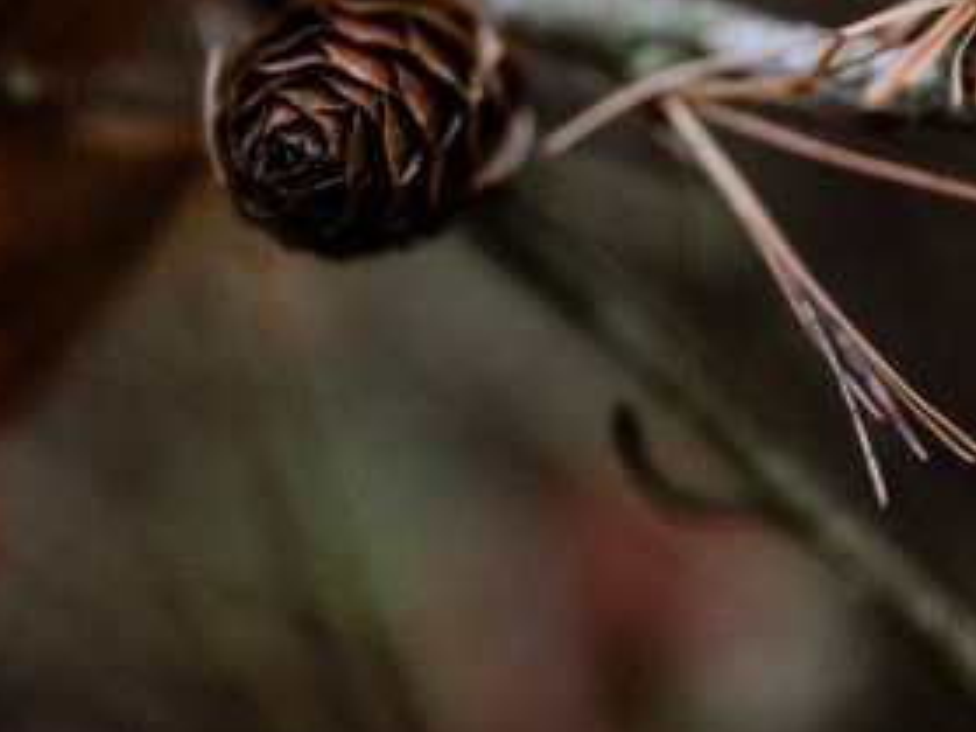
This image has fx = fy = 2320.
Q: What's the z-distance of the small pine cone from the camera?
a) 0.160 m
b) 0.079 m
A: a) 0.160 m
